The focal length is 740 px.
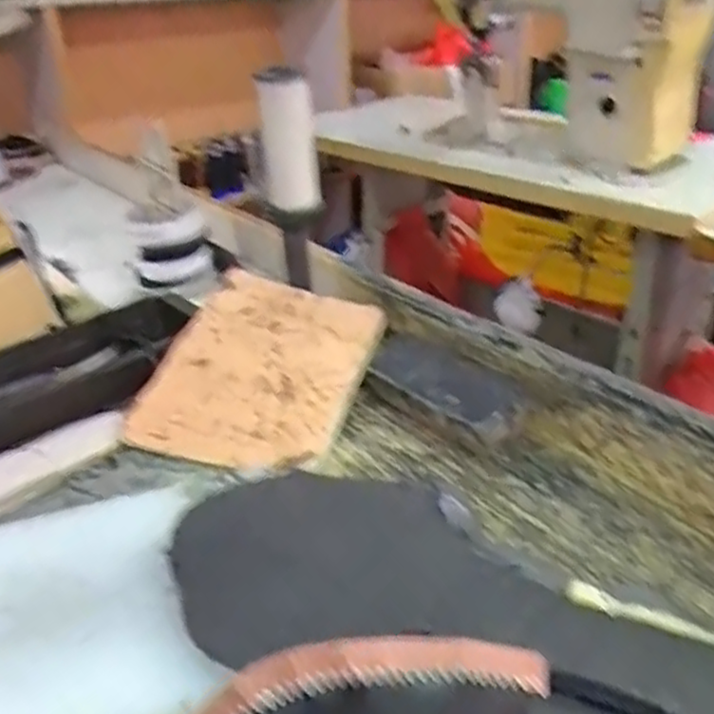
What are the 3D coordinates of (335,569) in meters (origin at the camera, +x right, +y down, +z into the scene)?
(-0.014, 0.136, 0.473)

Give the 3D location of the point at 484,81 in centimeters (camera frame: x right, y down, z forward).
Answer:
(29.1, -62.8, 167.8)

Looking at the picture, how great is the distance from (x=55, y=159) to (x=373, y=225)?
876 millimetres

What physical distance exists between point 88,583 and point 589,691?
31.4 centimetres

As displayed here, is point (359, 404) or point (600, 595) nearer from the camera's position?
point (600, 595)

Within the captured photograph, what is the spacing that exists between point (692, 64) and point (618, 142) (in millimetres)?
188

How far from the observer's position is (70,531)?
0.531m

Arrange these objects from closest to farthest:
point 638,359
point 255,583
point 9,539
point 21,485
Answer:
point 255,583, point 9,539, point 21,485, point 638,359

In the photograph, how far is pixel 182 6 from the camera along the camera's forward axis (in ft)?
7.656

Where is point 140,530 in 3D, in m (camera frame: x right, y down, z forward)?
(-0.152, 0.122, 0.520)

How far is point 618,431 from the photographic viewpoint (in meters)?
0.619

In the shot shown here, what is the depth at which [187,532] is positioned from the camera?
50.4cm

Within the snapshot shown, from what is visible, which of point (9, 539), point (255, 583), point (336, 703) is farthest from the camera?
point (9, 539)

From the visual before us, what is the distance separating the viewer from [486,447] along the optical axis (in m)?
0.654

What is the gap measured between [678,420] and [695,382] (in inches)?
42.93

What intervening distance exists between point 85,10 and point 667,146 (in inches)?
61.57

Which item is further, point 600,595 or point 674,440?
point 674,440

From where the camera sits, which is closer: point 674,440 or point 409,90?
point 674,440

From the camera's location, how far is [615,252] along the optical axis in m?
2.029

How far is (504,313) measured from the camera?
1.608m

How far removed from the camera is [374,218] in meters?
2.149

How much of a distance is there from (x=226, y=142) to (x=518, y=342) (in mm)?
1672

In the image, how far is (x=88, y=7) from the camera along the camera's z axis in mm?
2039
